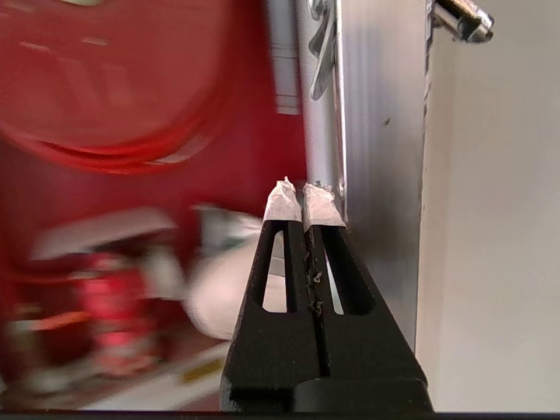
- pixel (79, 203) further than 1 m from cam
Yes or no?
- No.
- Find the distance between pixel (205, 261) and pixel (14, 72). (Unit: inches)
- About 16.8 in.
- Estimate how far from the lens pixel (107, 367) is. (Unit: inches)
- About 25.7 in.
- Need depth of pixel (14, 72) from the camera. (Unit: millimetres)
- About 436 mm.
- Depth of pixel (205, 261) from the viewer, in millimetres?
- About 728 mm.
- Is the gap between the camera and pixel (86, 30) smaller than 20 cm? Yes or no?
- No.
